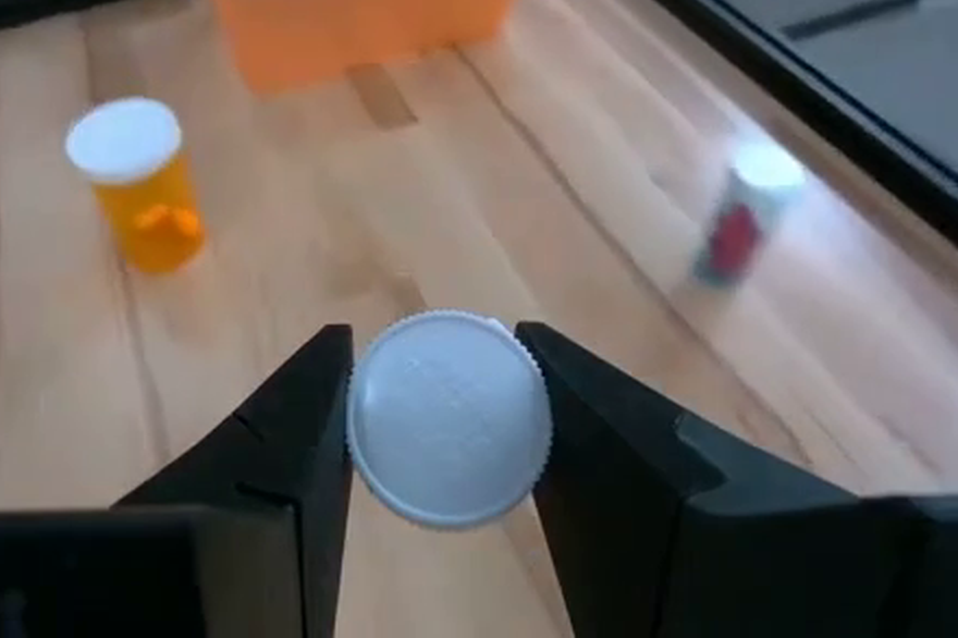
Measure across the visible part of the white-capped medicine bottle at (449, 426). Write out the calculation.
True size ≈ 2.5 cm
Edge pixels: (449, 310), (449, 528)
Size in pixels = 528 - 310 = 218 px
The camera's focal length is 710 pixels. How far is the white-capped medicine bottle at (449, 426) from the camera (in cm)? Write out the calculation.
Distance = focal length × true size / size in pixels = 710 × 2.5 / 218 = 8.1 cm
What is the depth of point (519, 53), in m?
0.416
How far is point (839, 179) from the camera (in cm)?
33.8
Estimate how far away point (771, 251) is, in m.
0.311
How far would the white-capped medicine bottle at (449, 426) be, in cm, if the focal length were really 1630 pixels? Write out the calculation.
Distance = focal length × true size / size in pixels = 1630 × 2.5 / 218 = 18.7 cm
